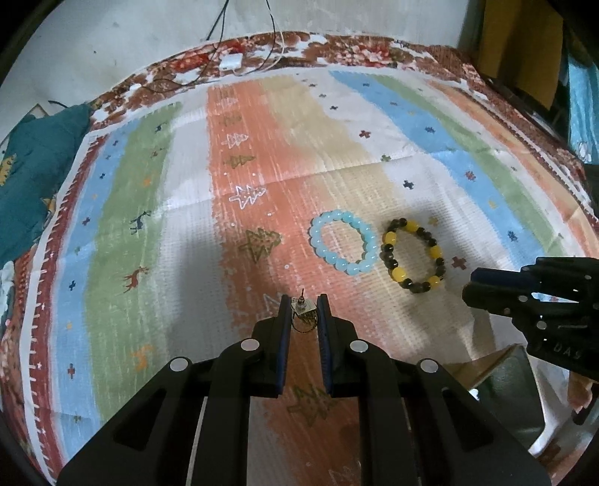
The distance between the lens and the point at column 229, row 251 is 22cm.
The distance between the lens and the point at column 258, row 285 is 20cm.
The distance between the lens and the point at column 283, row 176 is 27cm.
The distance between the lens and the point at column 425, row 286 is 19cm.
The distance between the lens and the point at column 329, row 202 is 25cm.
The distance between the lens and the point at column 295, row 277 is 20cm.
